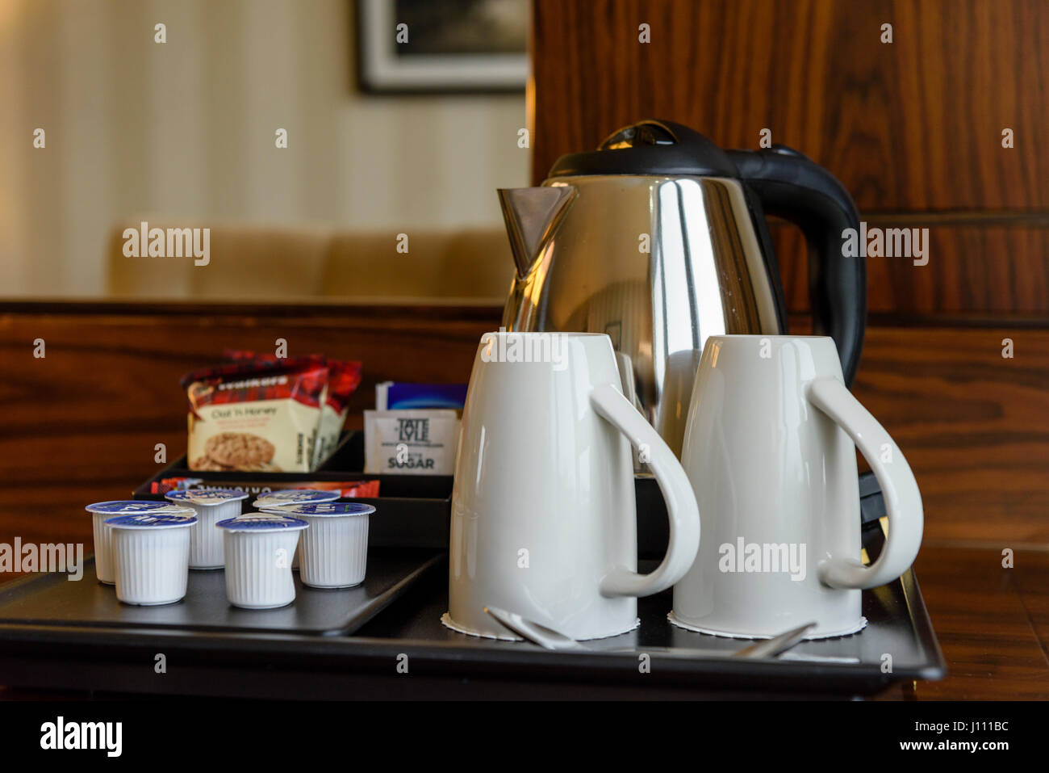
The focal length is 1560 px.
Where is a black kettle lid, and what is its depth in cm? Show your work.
Location: (649, 154)
Opposite edges: (555, 163), (723, 150)
Apparent span = √((723 − 555)² + (163 − 150)²) = 169 px
True span ≈ 8.7 cm
Distance from the camera = focal length × true span / apparent span = 1560 × 8.7 / 169 = 80.3 cm
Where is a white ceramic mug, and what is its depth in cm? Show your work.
Location: (555, 492)
Opposite edges: (546, 334), (567, 635)
Apparent span = √((567 − 546)² + (635 − 334)²) = 302 px
True span ≈ 12.9 cm
Distance from the camera = focal length × true span / apparent span = 1560 × 12.9 / 302 = 66.6 cm
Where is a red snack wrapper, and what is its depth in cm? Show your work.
Location: (255, 415)
Opposite edges: (189, 432), (323, 397)
Apparent span = √((323 − 189)² + (432 − 397)²) = 138 px
True span ≈ 8.1 cm
Distance from the camera = focal length × true span / apparent span = 1560 × 8.1 / 138 = 91.6 cm
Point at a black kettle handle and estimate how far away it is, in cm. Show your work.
Location: (824, 240)
Opposite edges: (777, 145), (855, 376)
Apparent span = √((855 − 777)² + (376 − 145)²) = 244 px
True span ≈ 13.4 cm
Distance from the camera = focal length × true span / apparent span = 1560 × 13.4 / 244 = 85.7 cm
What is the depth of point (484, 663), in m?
0.640
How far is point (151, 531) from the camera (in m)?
0.694
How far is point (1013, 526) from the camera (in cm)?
101.1
